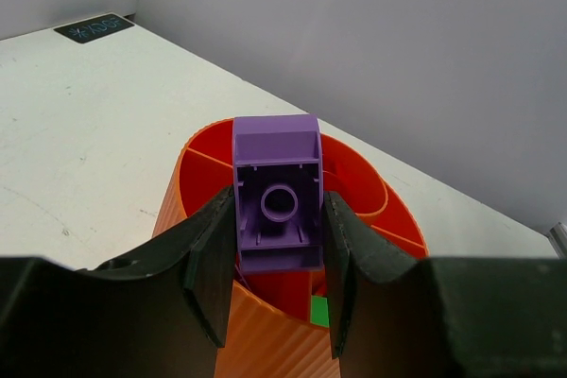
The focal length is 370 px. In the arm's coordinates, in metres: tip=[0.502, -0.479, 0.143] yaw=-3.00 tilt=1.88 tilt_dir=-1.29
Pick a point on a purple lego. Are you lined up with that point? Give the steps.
Purple lego: pixel (278, 180)
Where the gripper would land if lowered straight down: (281, 196)
Offset right in the picture: about -0.007 m
Offset up in the picture: about -0.011 m (measured parallel to the ground, though from here the point appears above the landing spot)
Picture right, in the arm's axes = (cos(yaw), sin(yaw)) = (cos(-3.00), sin(-3.00)) = (-0.990, -0.141)
Picture up, in the arm's axes = (-sin(yaw), cos(yaw)) = (0.141, -0.990)
Move = offset right * picture right + offset up * picture up = -0.007 * (-0.990, -0.141) + (-0.011) * (0.141, -0.990) = (0.005, 0.012) m
Goal = tip + move = (0.502, -0.479) + (0.005, 0.012) = (0.507, -0.467) m
Length of the move = sqrt(0.005^2 + 0.012^2) = 0.013 m
Lined up (within 0.02 m)? 0.013 < 0.02, so yes
